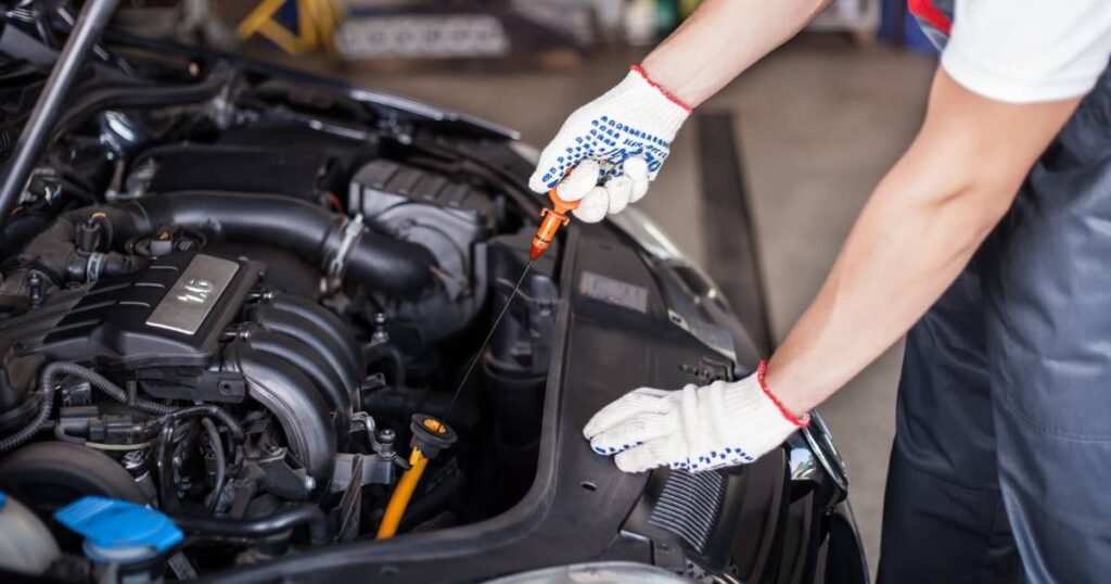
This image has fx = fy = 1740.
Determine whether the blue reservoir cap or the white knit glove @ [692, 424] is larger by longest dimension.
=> the white knit glove
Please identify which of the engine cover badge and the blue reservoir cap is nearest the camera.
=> the blue reservoir cap
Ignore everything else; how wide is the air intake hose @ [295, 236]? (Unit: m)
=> roughly 0.06 m
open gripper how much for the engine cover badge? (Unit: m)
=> roughly 0.04 m
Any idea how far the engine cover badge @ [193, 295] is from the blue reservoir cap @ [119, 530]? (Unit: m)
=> roughly 0.30 m
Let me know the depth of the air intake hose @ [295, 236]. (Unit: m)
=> roughly 1.93 m
